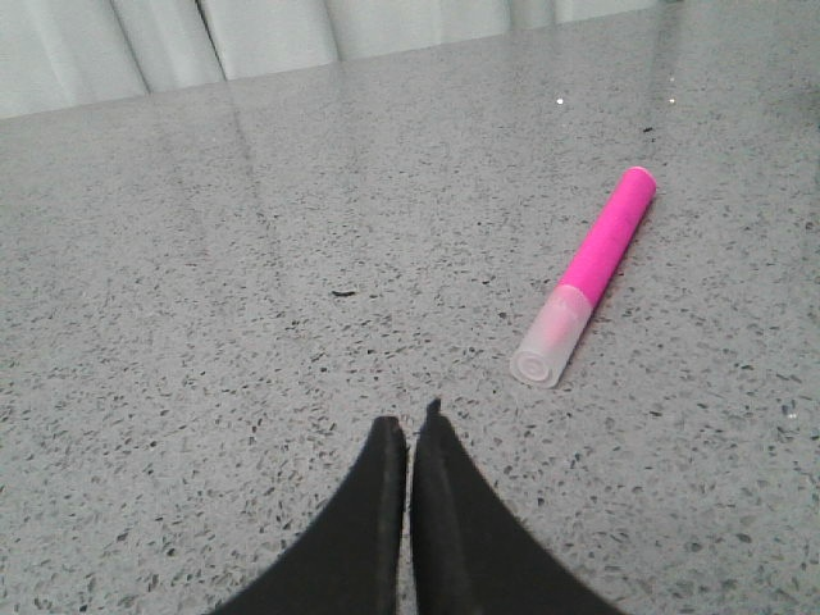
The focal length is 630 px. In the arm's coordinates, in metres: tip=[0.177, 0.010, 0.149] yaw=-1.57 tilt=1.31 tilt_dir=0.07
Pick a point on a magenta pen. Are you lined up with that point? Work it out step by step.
Magenta pen: at (590, 273)
Going straight down, the gripper lands at: (453, 598)
Gap right in the picture ≈ 0.056 m
Gap up in the picture ≈ 0.108 m
Picture right, in the arm's axes = (cos(yaw), sin(yaw)) = (cos(-1.57), sin(-1.57)) = (0.001, -1.000)
Picture up, in the arm's axes = (-sin(yaw), cos(yaw)) = (1.000, 0.001)
Move = gap right × picture right + gap up × picture up = 0.056 × (0.001, -1.000) + 0.108 × (1.000, 0.001) = (0.108, -0.056) m
Target = tip + move = (0.177, 0.010) + (0.108, -0.056) = (0.285, -0.046) m
Length of the move = √(0.108² + (-0.056)²) = 0.122 m
Lined up (within 0.02 m)? 0.122 ≥ 0.02, so no
